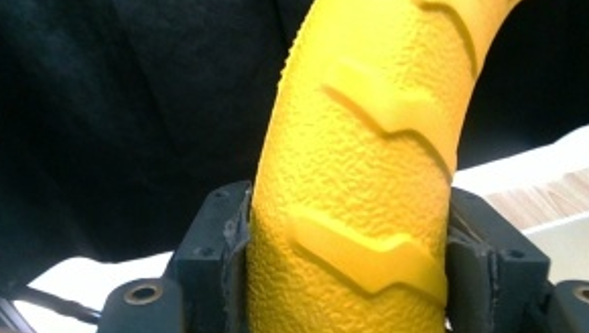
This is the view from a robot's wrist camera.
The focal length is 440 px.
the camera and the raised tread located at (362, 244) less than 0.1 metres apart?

Yes.

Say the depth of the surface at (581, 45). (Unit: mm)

1199 millimetres.

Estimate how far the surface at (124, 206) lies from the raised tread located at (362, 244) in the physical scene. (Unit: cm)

133.8 centimetres.

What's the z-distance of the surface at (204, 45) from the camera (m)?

1.111 metres.

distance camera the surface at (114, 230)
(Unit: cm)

135.2 centimetres.

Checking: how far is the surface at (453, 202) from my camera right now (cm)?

9.0 centimetres.

